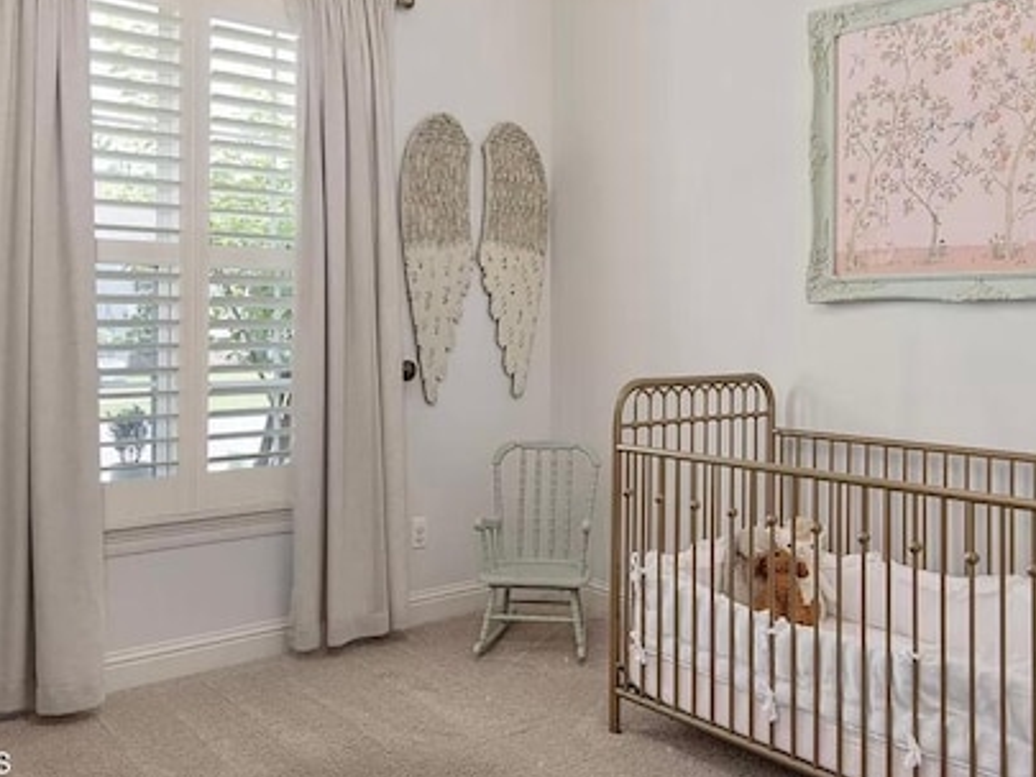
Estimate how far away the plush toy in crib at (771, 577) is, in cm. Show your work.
Opposite edges: (798, 517), (798, 624)
Physical span ≈ 26.1 cm
Apparent span = 624 − 517 = 107 px
Focal length ≈ 1020 px
Depth = focal length × physical span / apparent span = 1020 × 26.1 / 107 = 248.8 cm
